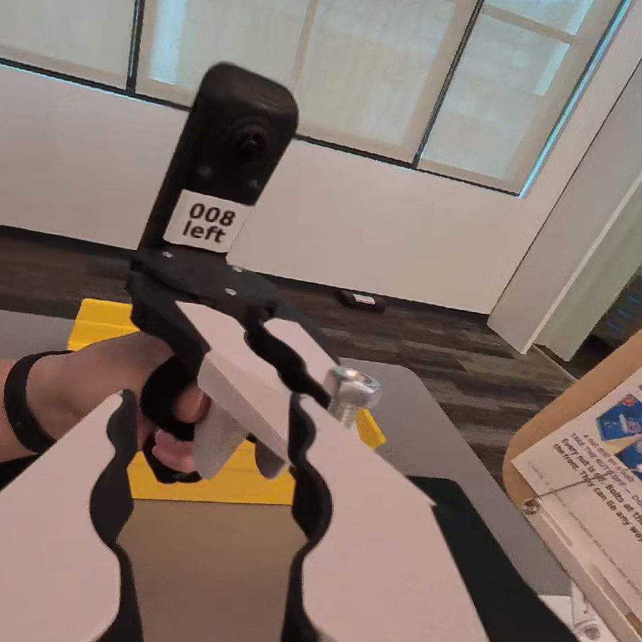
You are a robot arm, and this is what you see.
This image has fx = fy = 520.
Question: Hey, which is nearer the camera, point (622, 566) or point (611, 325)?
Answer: point (622, 566)

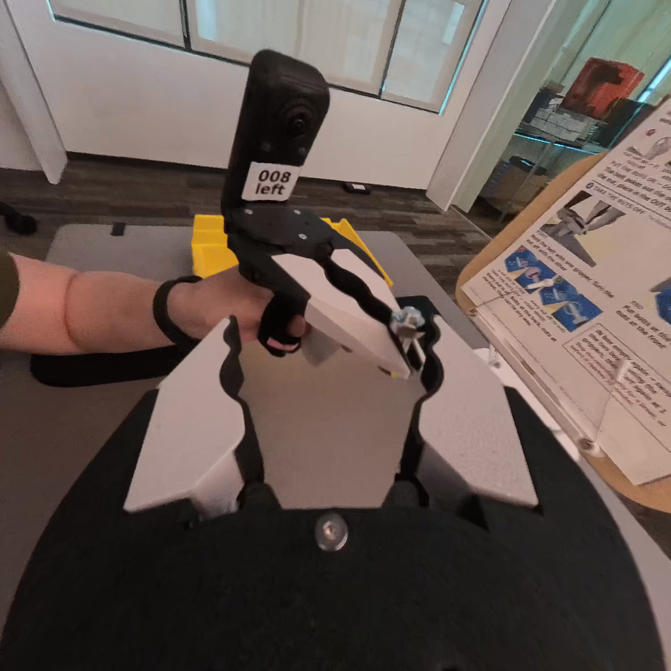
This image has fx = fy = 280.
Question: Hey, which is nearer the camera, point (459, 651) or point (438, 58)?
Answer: point (459, 651)

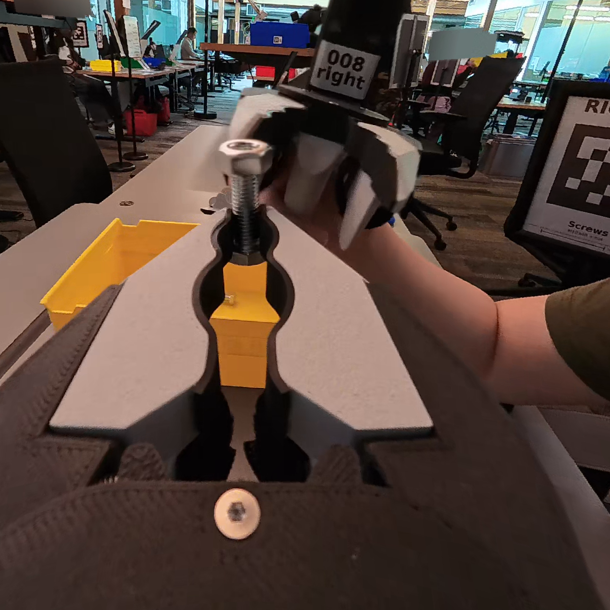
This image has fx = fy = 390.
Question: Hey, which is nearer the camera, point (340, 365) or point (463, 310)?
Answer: point (340, 365)

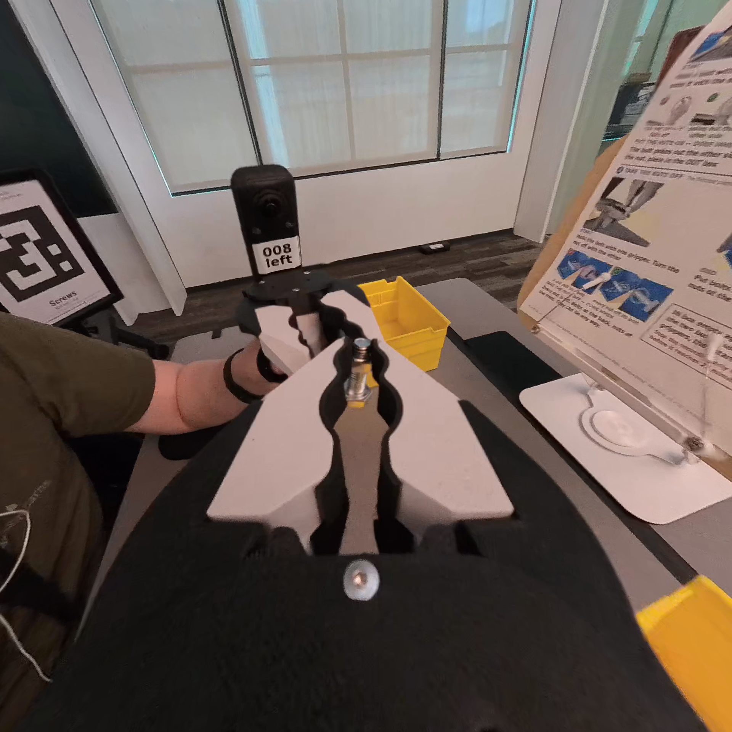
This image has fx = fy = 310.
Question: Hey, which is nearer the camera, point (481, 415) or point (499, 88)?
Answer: point (481, 415)

